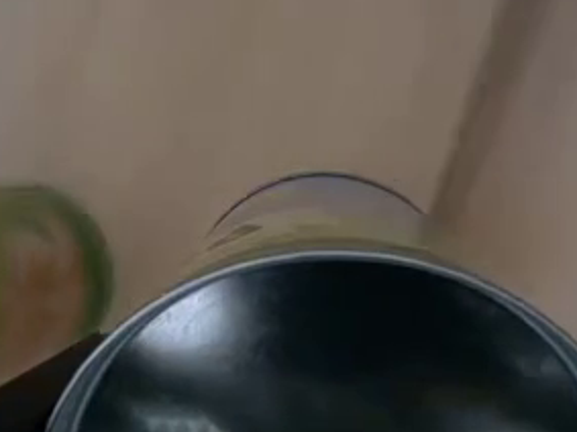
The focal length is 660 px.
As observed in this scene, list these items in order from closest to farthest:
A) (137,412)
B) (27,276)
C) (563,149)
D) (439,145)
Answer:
(137,412) → (27,276) → (439,145) → (563,149)

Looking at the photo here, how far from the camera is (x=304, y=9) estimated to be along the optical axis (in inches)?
8.60

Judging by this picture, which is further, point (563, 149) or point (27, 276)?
point (563, 149)

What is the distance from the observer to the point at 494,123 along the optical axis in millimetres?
245

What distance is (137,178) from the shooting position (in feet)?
0.764

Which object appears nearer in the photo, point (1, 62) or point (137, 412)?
point (137, 412)

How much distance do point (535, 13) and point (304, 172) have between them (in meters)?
0.104

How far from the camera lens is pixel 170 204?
0.752ft

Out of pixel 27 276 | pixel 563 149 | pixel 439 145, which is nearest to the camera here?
pixel 27 276

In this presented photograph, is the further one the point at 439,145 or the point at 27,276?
the point at 439,145

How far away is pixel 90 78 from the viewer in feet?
0.787

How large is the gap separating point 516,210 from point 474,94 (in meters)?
0.056

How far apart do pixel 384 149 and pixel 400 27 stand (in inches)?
1.50

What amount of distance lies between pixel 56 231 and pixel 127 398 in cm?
14.4

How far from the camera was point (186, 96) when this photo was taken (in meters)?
0.228

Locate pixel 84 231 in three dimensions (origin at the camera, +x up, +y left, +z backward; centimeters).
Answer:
(-0.5, 7.0, -22.3)

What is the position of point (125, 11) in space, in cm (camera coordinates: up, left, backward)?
(7.2, 5.8, -23.6)

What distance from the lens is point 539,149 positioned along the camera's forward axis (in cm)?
24.3

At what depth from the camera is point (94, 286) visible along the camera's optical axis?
8.63 inches

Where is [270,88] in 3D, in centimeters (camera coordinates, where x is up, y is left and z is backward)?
(4.2, 0.6, -22.1)

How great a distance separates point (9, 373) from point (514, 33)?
0.664ft

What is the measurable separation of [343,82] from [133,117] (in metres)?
0.075

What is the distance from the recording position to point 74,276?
0.204m
